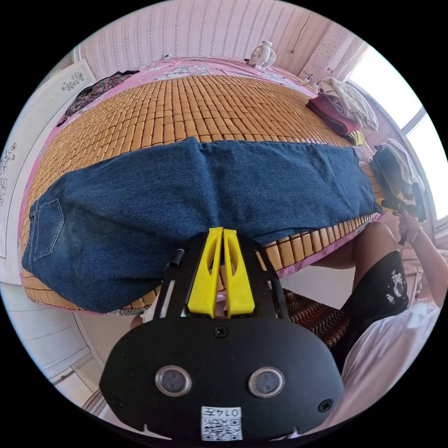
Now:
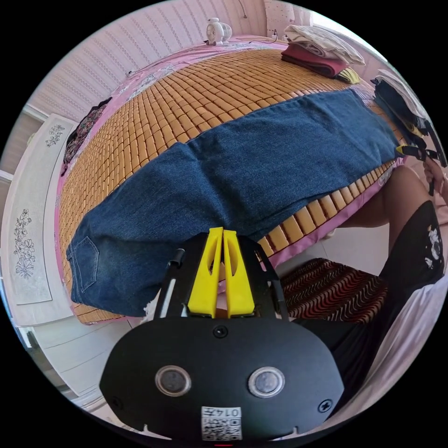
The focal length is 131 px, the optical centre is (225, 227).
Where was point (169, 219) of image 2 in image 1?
[160, 209]
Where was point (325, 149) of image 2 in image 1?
[316, 193]
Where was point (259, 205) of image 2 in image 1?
[254, 224]
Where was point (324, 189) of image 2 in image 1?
[310, 225]
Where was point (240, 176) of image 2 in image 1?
[243, 192]
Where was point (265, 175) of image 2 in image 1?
[264, 199]
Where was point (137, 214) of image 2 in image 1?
[123, 192]
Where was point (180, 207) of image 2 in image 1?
[176, 201]
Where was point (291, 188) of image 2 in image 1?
[283, 217]
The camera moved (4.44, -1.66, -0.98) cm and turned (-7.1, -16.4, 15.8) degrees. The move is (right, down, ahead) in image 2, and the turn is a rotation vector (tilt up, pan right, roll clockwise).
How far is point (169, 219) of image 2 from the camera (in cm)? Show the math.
Match in image 1: (160, 209)
Lens distortion: too large to triangulate
Depth by eye ≈ 21.2 cm
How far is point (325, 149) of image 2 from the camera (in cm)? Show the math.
Match in image 1: (316, 193)
Lens distortion: too large to triangulate
Depth by eye ≈ 19.0 cm
